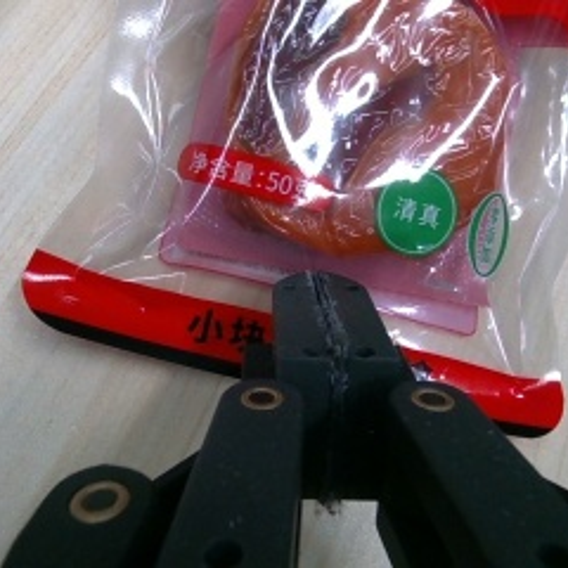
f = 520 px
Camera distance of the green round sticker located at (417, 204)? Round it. 4 inches
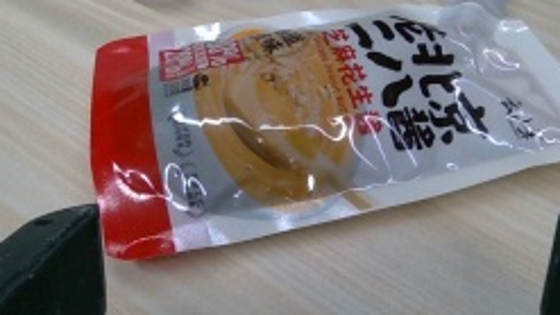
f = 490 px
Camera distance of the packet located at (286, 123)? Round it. 6 inches
